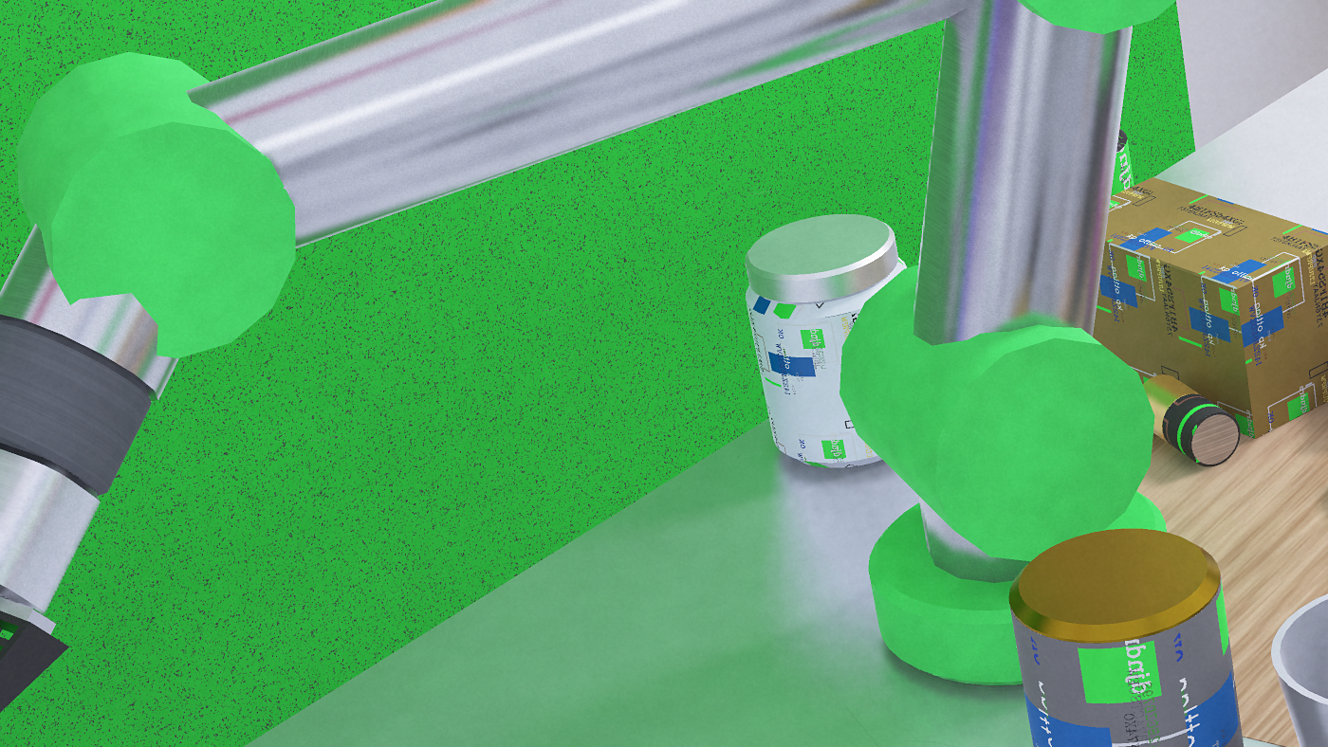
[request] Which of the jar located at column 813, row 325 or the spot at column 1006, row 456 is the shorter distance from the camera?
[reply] The spot at column 1006, row 456 sits closer.
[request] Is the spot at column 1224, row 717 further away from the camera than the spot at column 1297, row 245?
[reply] Nope
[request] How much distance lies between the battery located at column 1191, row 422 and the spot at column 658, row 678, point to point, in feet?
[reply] ~0.9 feet
